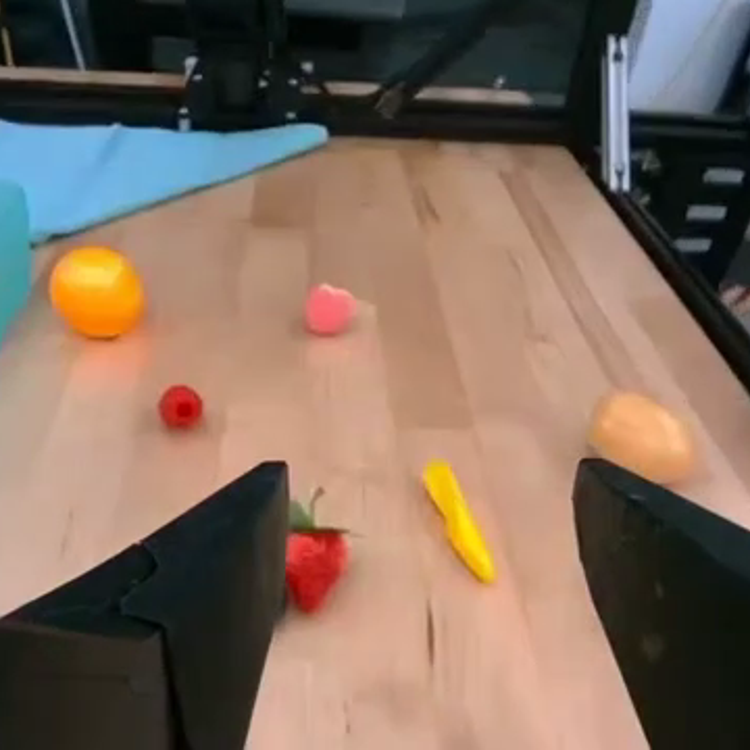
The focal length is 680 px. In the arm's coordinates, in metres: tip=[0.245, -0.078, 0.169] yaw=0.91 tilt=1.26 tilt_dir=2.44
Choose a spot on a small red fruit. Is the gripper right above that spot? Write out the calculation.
Small red fruit: pixel (178, 405)
Where the gripper would land: below the picture
Offset right in the picture: about -0.092 m
Offset up in the picture: about 0.205 m
Picture right, in the arm's axes = (cos(yaw), sin(yaw)) = (cos(0.91), sin(0.91)) = (0.614, 0.790)
Picture up, in the arm's axes = (-sin(yaw), cos(yaw)) = (-0.790, 0.614)
Move = offset right * picture right + offset up * picture up = -0.092 * (0.614, 0.790) + 0.205 * (-0.790, 0.614) = (-0.218, 0.053) m
New position = tip + move = (0.245, -0.078) + (-0.218, 0.053) = (0.027, -0.025) m
Distance to move = sqrt((-0.218)^2 + 0.053^2) = 0.224 m
Lined up (within 0.02 m)? 0.224 >= 0.02, so no
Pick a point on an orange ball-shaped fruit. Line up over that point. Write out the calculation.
Orange ball-shaped fruit: pixel (94, 290)
Where the gripper would land: below the picture
Offset right in the picture: about -0.155 m
Offset up in the picture: about 0.278 m
Picture right, in the arm's axes = (cos(yaw), sin(yaw)) = (cos(0.91), sin(0.91)) = (0.614, 0.790)
Picture up, in the arm's axes = (-sin(yaw), cos(yaw)) = (-0.790, 0.614)
Move = offset right * picture right + offset up * picture up = -0.155 * (0.614, 0.790) + 0.278 * (-0.790, 0.614) = (-0.315, 0.048) m
New position = tip + move = (0.245, -0.078) + (-0.315, 0.048) = (-0.070, -0.030) m
Distance to move = sqrt((-0.315)^2 + 0.048^2) = 0.319 m
Lined up before the move (within 0.02 m)? 0.319 >= 0.02, so no
